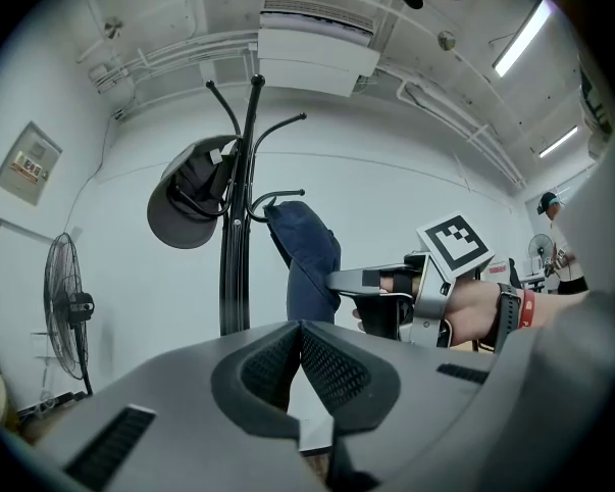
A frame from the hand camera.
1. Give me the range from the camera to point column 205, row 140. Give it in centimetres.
~22.1 cm
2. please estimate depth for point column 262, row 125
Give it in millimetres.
~1104 mm
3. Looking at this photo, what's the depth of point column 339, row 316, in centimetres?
~83.4 cm
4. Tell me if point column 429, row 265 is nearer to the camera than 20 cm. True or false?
true
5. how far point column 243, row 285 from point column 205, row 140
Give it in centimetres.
~28.4 cm
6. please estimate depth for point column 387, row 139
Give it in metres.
~1.363 m
